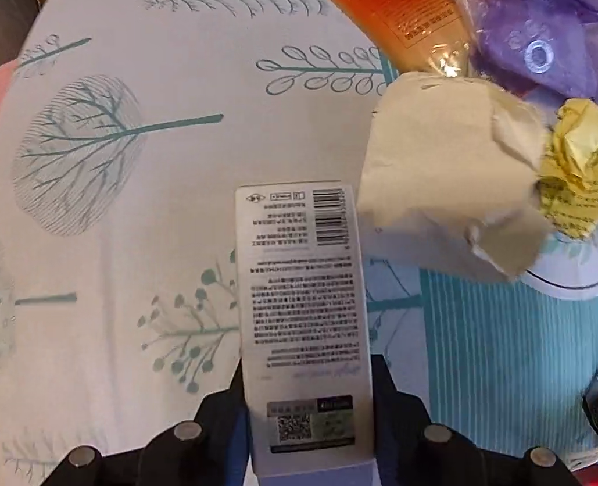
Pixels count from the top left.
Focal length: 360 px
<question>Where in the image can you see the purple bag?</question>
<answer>[547, 39]</answer>
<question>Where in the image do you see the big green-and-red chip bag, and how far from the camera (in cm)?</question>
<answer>I don't see a big green-and-red chip bag.</answer>
